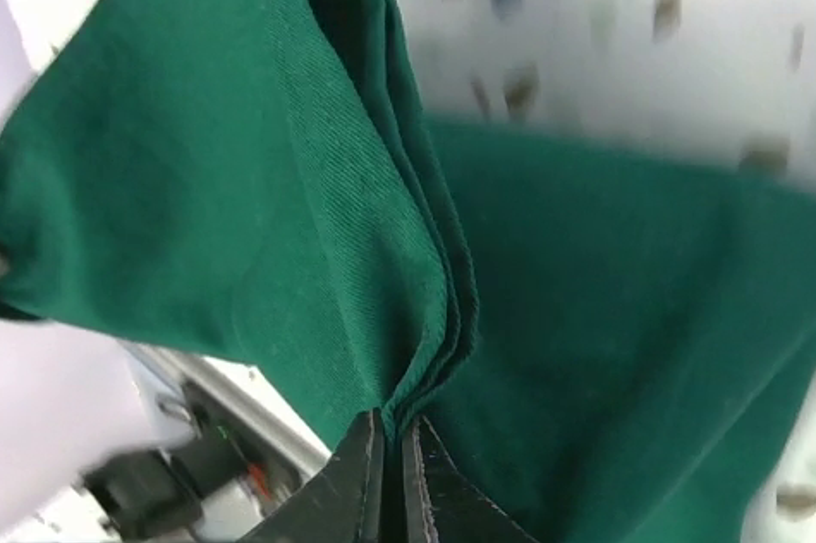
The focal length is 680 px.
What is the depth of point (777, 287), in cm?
19.1
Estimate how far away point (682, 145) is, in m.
0.211
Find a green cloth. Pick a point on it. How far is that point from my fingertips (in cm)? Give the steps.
Where the fingertips would meet: at (395, 422), depth ≈ 14.9 cm
Green cloth: at (225, 179), depth ≈ 20.3 cm
Forward = object depth − fingertip depth = 20.3 − 14.9 = 5.4 cm
Right of the fingertips ≈ -5.2 cm
Down from the fingertips ≈ -6.6 cm
Total distance = √(forward² + right² + down²) = √(5.4² + (-5.2)² + (-6.6)²) = 10.0 cm
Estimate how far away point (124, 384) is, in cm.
90.3
